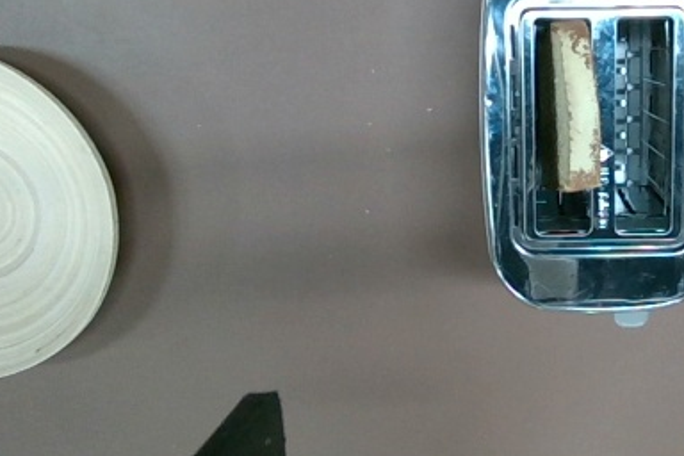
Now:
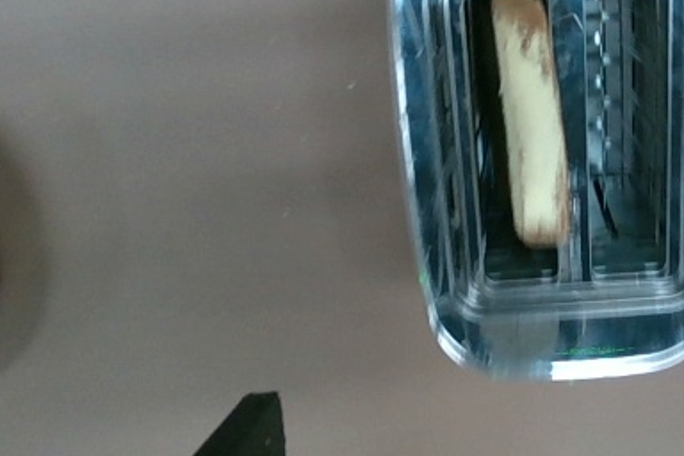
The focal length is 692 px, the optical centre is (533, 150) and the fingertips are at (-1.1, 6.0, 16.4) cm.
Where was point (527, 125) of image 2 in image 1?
[575, 96]
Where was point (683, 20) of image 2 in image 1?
out of view
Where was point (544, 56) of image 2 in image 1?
[587, 52]
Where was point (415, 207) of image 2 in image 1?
[489, 168]
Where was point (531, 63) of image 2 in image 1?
[579, 55]
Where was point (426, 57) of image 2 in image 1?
[505, 58]
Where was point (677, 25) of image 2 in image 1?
[680, 45]
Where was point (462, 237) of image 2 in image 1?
[521, 196]
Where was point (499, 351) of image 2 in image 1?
[543, 285]
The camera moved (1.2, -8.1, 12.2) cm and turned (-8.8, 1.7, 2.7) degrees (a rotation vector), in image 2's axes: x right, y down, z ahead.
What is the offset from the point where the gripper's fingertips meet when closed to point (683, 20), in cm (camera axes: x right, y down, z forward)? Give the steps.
Same point in image 1: out of view, so can't triangulate
Estimated depth ≈ 29.8 cm
Right of the camera = (x − centre x) × depth / focal length = (683 − 533) × 29.8 / 692 = 6.5 cm
Down from the camera = (y − centre y) × depth / focal length = (20 − 150) × 29.8 / 692 = -5.6 cm
Offset = (right, down, depth) − fingertips = (6.5, -5.6, 29.8) − (-1.1, 6.0, 16.4) = (7.6, -11.6, 13.4) cm
Between the fingers? no
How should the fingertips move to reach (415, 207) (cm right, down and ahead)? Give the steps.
Same point in image 1: (489, 168)
Lens distortion: small
Corrected for the turn = (489, 168) rotated by (8.8, -1.7, -2.7) degrees = (466, 64)
Parallax in y = 64 − 207 = -143 px
Pixels from centre = 64 − 150 = -86 px
Depth = (focal length × move down − pixels from centre × move ahead) / parallax = (692 × (-8.1) − (-86) × 12.2) / (-143) = (-5605.2 − (-1049.2)) / (-143) = -4556 / (-143) = 31.9 cm
Right of the camera = (x − centre x) × depth / focal length = (415 − 533) × 31.9 / 692 = -5.4 cm
Down from the camera = (y − centre y) × depth / focal length = (207 − 150) × 31.9 / 692 = 2.6 cm
Offset = (right, down, depth) − fingertips = (-5.4, 2.6, 31.9) − (-1.1, 6.0, 16.4) = (-4.3, -3.4, 15.5) cm
Between the fingers? no
